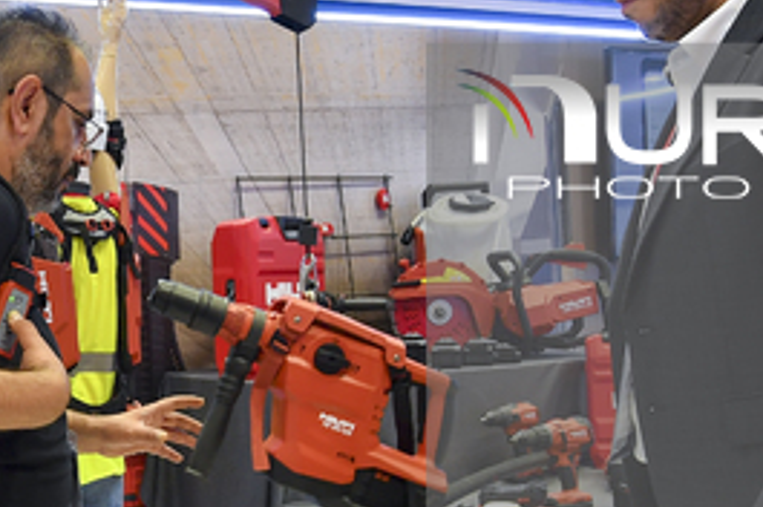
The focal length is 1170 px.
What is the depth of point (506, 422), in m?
2.886
